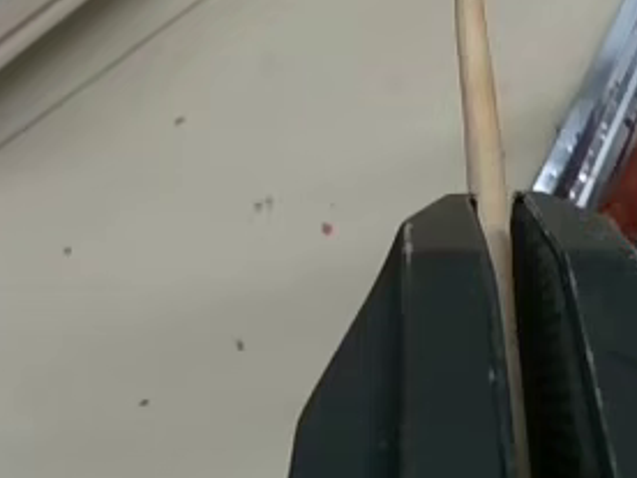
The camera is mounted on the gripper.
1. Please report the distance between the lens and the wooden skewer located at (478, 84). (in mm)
125mm
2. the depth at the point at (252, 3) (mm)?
421mm
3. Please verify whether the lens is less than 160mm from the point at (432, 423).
Yes
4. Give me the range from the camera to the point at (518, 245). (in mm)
90mm
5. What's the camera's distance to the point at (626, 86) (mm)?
336mm
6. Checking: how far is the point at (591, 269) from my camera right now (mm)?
75mm
